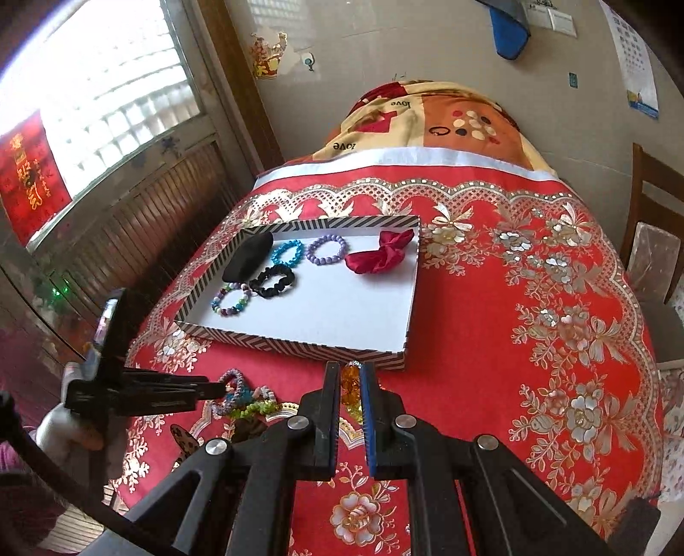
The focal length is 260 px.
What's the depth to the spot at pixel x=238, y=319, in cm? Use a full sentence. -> From the viewpoint of this photo, the spot at pixel x=238, y=319 is 34.9 centimeters away.
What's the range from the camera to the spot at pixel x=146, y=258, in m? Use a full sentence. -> The estimated depth of the spot at pixel x=146, y=258 from the camera is 0.532 meters.
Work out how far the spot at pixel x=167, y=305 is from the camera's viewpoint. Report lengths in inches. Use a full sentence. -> The camera sees the spot at pixel x=167, y=305 at a depth of 17.0 inches.
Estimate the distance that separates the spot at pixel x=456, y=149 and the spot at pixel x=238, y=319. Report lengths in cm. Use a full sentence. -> The actual distance between the spot at pixel x=456, y=149 and the spot at pixel x=238, y=319 is close to 49.4 centimeters.
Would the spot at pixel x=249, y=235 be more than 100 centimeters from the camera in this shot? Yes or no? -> no
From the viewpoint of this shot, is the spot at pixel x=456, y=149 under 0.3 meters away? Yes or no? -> no
